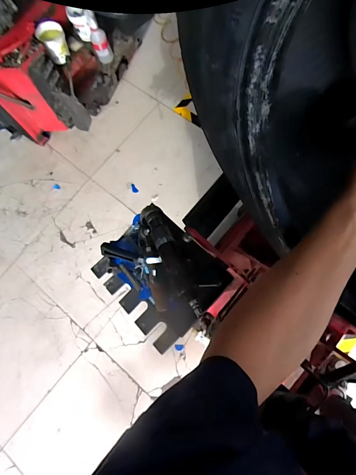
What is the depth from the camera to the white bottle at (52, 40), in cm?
135.5
